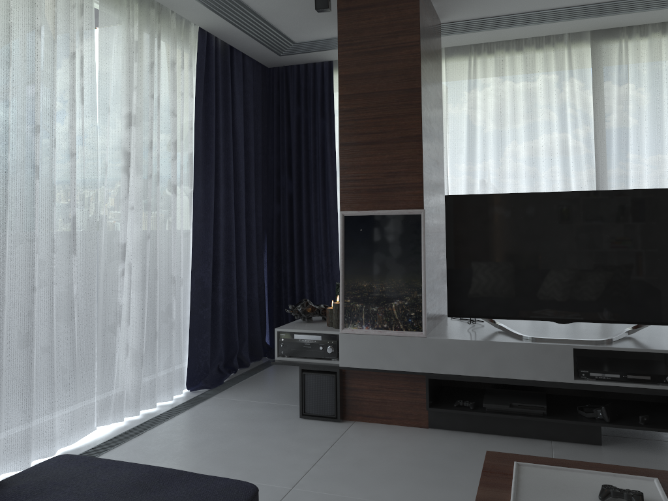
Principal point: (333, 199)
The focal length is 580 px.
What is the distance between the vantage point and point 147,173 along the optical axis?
140 inches

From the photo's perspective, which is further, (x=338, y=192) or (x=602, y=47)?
(x=338, y=192)

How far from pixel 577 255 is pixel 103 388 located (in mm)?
2688

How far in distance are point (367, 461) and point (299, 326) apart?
1021 mm

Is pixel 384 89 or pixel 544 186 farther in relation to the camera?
pixel 544 186

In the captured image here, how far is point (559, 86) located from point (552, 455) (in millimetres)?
2739

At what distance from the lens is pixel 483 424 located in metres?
3.07

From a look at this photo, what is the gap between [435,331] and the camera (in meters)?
3.32

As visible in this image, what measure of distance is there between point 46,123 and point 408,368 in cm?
227

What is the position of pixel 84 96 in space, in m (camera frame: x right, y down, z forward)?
(-1.35, -0.56, 3.13)

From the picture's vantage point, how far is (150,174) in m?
3.55

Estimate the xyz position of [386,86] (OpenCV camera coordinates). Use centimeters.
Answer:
(30, -65, 334)

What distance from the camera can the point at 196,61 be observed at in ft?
13.5

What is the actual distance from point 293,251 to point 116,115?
2.15 metres

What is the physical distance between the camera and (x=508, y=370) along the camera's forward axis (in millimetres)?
2988

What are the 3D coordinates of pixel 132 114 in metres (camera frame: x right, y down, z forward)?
(-1.21, -0.51, 3.47)

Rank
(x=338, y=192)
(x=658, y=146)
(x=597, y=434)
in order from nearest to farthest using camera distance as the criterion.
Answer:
(x=597, y=434), (x=658, y=146), (x=338, y=192)

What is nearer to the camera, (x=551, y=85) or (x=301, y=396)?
(x=301, y=396)

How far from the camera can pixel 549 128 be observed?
4.43 m

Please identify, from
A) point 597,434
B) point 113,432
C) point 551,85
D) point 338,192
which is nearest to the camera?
point 597,434

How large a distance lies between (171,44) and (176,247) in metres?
1.36

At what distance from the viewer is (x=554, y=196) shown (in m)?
3.15

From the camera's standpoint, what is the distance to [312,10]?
3814 mm
